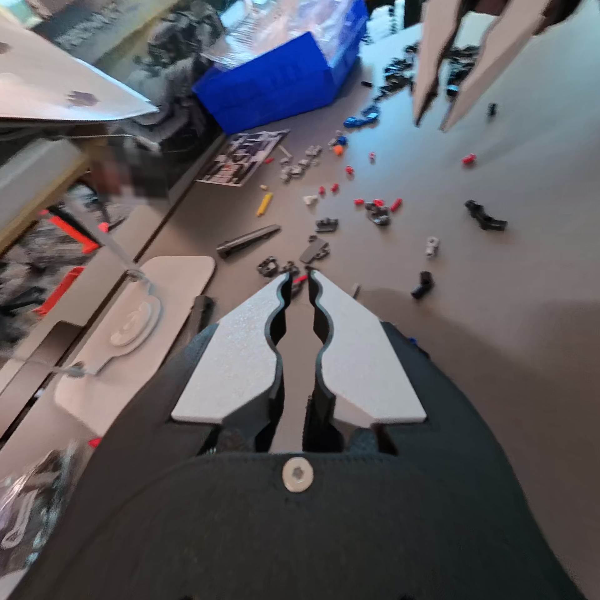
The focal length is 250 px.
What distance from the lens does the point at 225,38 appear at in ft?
1.640

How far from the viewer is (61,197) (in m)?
0.240

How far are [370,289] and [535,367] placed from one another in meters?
0.117

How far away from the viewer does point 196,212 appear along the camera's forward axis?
0.438 metres

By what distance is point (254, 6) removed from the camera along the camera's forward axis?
18.84 inches

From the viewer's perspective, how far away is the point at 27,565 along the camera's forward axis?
0.196 metres

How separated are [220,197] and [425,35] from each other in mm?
344

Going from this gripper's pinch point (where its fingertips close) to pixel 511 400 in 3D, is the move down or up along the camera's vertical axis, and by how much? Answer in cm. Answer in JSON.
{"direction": "down", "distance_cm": 7.3}

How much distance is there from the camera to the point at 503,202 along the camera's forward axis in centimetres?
21.2

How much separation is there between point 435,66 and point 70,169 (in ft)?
1.018

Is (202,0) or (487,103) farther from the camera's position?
(202,0)

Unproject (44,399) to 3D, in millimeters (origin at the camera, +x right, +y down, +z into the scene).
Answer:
(-333, 130, 329)

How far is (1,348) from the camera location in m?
2.319

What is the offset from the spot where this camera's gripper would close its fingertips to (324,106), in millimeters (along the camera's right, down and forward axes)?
(44, -334, 302)

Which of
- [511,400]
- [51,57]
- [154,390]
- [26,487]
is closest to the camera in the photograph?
[154,390]

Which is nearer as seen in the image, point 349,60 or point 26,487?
point 26,487

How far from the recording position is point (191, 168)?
0.566m

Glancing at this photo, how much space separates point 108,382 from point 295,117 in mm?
530

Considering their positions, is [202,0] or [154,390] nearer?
[154,390]

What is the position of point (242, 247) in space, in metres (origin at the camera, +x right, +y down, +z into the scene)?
(-0.073, -0.068, 0.324)

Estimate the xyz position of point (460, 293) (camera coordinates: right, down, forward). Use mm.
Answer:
(120, -5, 187)

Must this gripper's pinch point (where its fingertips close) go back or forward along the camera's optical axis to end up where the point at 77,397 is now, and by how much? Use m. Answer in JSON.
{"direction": "forward", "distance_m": 0.146}

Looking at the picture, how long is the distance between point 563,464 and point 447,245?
0.509 feet

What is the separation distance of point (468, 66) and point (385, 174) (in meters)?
0.203

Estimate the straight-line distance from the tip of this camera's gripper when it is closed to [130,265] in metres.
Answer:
0.295

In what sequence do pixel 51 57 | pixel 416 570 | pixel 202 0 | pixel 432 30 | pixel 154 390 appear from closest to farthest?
pixel 416 570
pixel 154 390
pixel 432 30
pixel 51 57
pixel 202 0

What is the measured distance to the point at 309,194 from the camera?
1.086 feet
